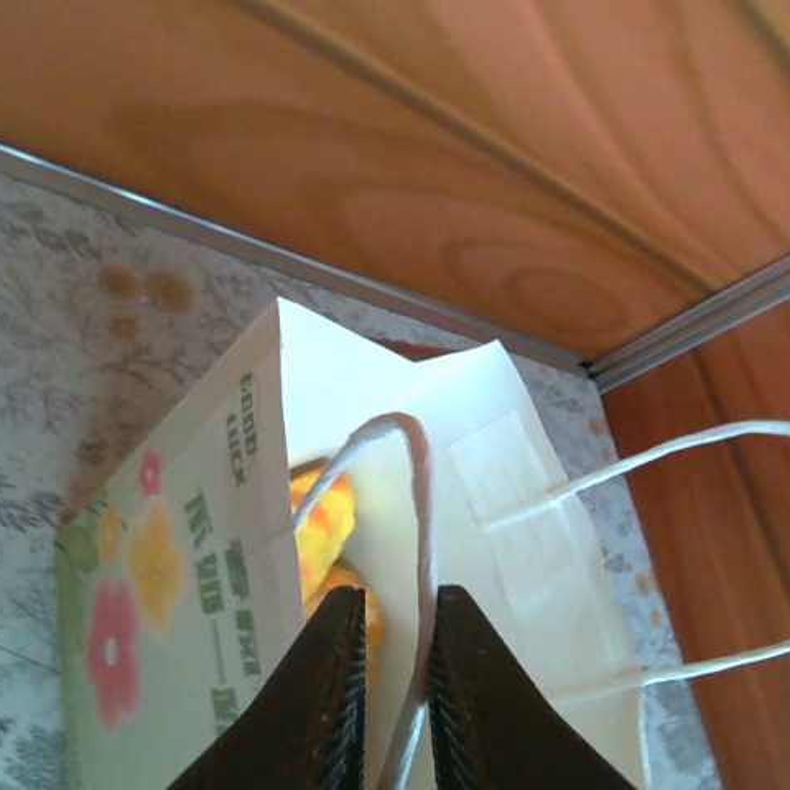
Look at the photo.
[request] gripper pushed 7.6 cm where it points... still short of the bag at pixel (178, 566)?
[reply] yep
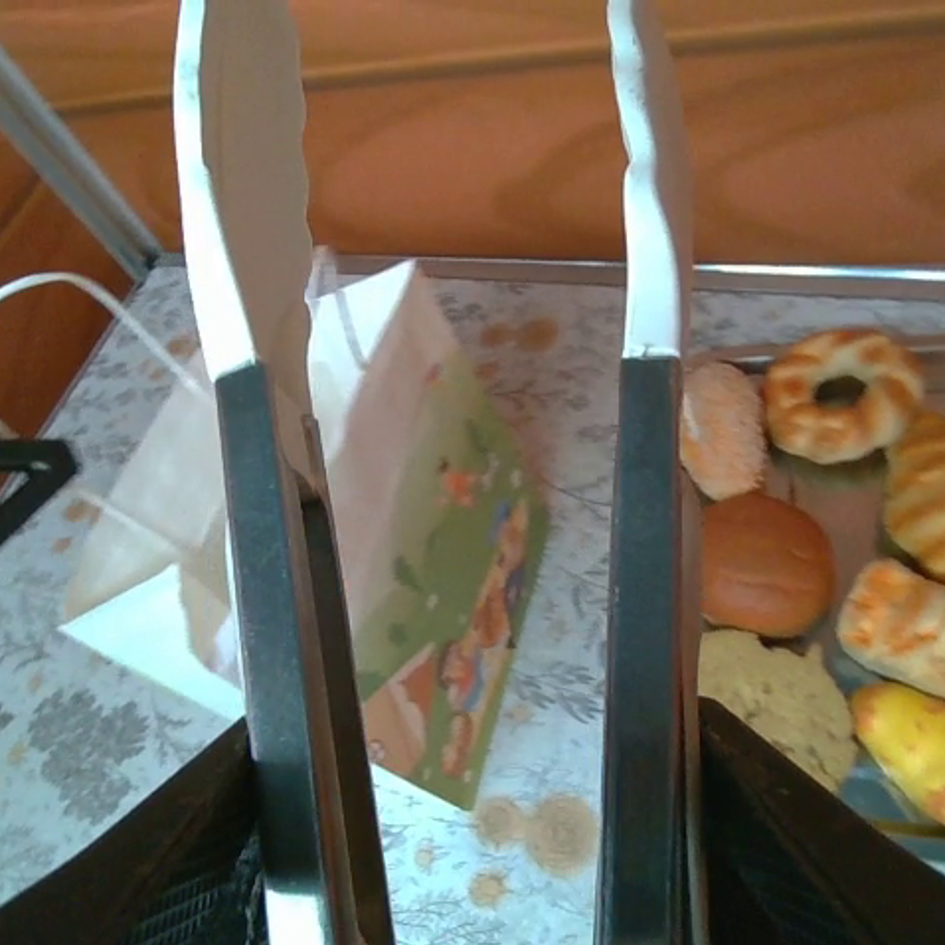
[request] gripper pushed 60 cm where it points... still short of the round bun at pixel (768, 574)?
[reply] nope
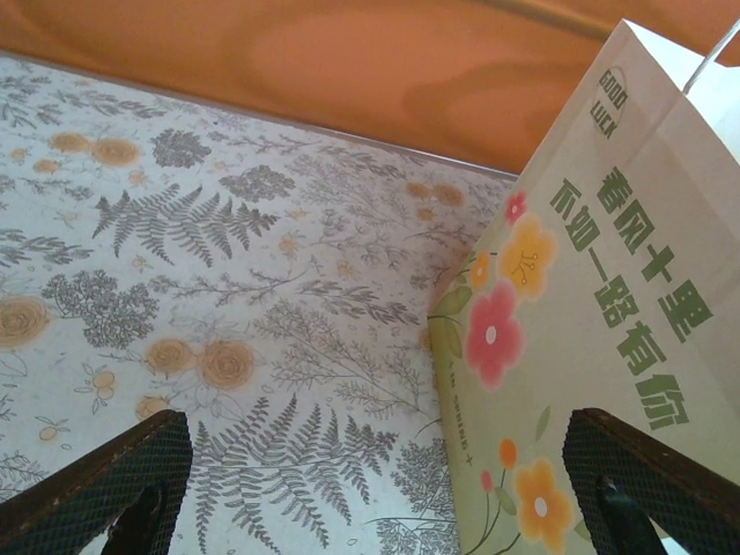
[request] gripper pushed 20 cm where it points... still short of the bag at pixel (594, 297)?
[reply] nope
